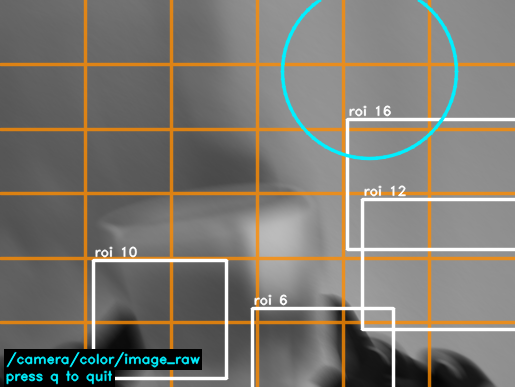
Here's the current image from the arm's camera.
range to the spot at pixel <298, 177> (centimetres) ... 17
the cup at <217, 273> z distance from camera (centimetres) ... 10
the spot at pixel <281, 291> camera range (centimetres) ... 11
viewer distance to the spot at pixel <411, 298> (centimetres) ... 18
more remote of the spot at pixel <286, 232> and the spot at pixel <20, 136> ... spot at pixel <20, 136>
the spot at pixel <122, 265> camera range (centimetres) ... 11
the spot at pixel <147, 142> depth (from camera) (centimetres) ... 16
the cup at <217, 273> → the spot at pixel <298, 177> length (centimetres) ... 8
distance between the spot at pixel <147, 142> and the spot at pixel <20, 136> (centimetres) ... 6
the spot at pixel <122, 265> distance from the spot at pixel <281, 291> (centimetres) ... 6
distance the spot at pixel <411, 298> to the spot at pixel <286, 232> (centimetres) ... 11
